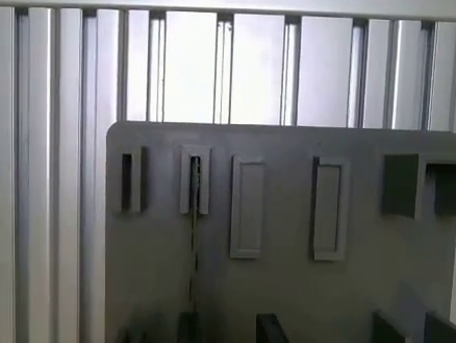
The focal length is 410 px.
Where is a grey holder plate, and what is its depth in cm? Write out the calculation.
Pixel: (328, 226)
Edge pixels: (107, 276), (451, 285)
Apparent size = √((451 - 107)² + (285 - 276)²) = 344 px
Actual size ≈ 20.6 cm
Depth = focal length × actual size / apparent size = 410 × 20.6 / 344 = 24.6 cm
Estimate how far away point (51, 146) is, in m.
0.245
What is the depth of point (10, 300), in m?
0.250
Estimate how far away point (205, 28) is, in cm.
24.0
